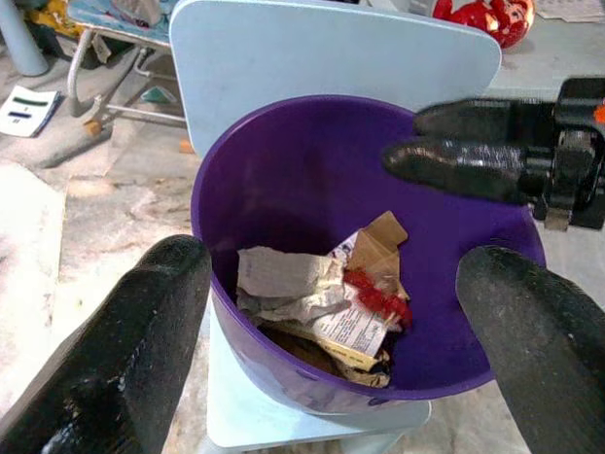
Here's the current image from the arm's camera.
the surface at x=435, y=72 depth	45 cm
distance camera to the surface at x=516, y=29	75 cm
measured depth of the surface at x=353, y=279	49 cm
closer to viewer the surface at x=166, y=133 vs the surface at x=379, y=299	the surface at x=379, y=299
